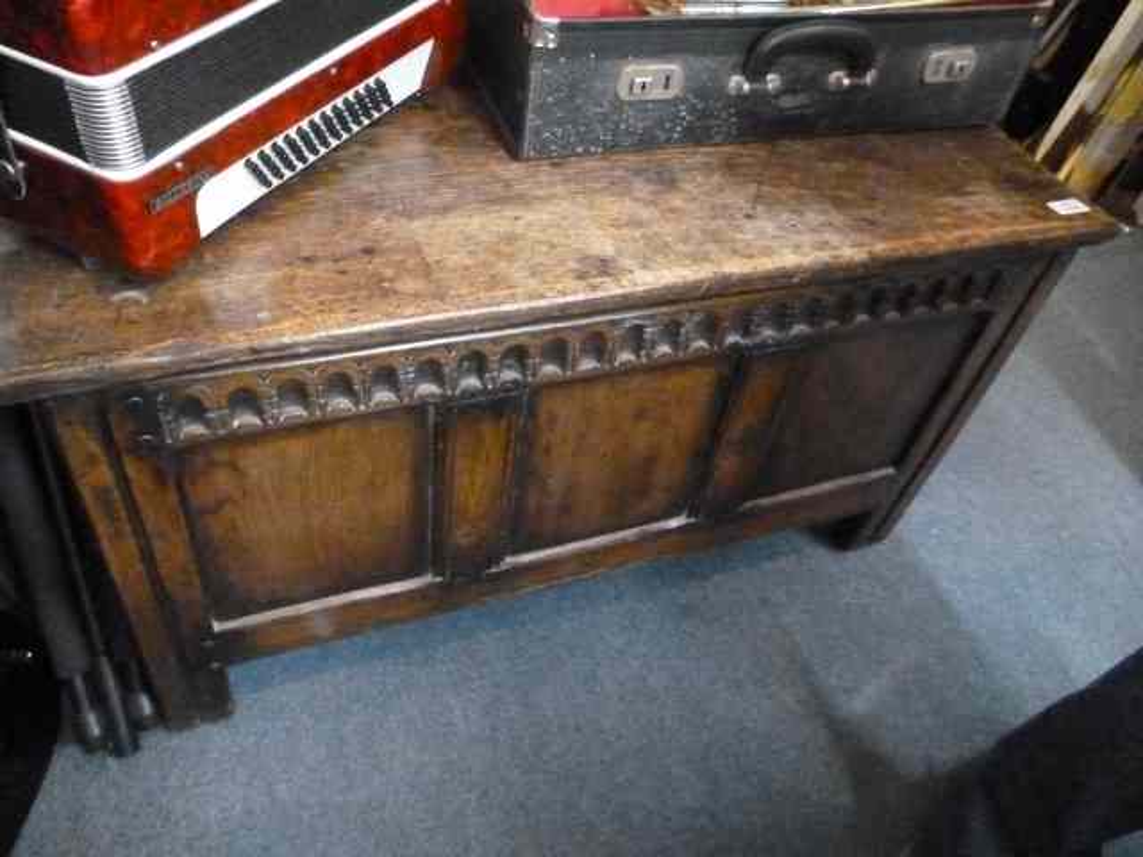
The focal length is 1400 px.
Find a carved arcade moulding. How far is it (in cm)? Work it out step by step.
Location: (525, 354)
Endpoints: (133, 418), (1004, 282)
Size in pixels = √((1004 − 133)² + (418 − 282)²) = 882 px
Physical size ≈ 91.4 cm
Distance = focal length × physical size ÷ size in pixels = 1400 × 91.4 ÷ 882 = 145.1 cm
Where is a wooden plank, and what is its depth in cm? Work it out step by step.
Location: (561, 568)
Endpoints: (218, 648), (893, 482)
Size in pixels = √((893 − 218)² + (648 − 482)²) = 695 px
Physical size ≈ 88.4 cm
Distance = focal length × physical size ÷ size in pixels = 1400 × 88.4 ÷ 695 = 178.1 cm
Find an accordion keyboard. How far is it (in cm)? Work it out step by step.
Location: (309, 140)
Endpoints: (199, 216), (431, 54)
Size in pixels = √((431 − 199)² + (216 − 54)²) = 283 px
Physical size ≈ 28.9 cm
Distance = focal length × physical size ÷ size in pixels = 1400 × 28.9 ÷ 283 = 143.0 cm
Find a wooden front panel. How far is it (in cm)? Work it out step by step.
Location: (308, 511)
Endpoints: (197, 543), (427, 475)
Size in pixels = √((427 − 197)² + (543 − 475)²) = 240 px
Physical size ≈ 26.3 cm
Distance = focal length × physical size ÷ size in pixels = 1400 × 26.3 ÷ 240 = 153.4 cm
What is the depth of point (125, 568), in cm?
147.5
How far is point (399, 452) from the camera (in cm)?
151.3
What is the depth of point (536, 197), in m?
1.496
